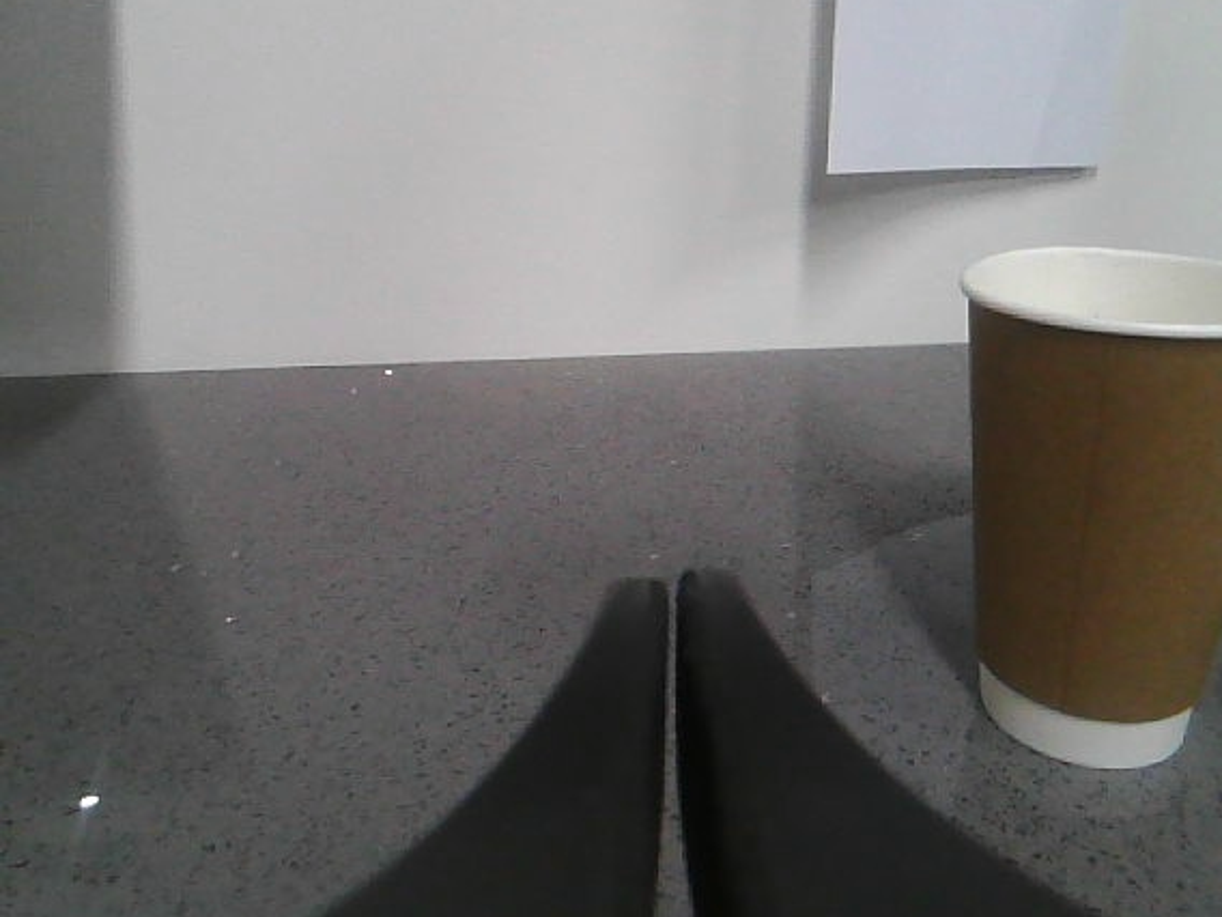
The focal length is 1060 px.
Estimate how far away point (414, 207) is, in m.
0.653
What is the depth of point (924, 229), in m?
0.686
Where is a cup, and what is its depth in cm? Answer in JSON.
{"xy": [1130, 373], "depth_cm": 24.9}
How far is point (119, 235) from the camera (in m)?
0.641
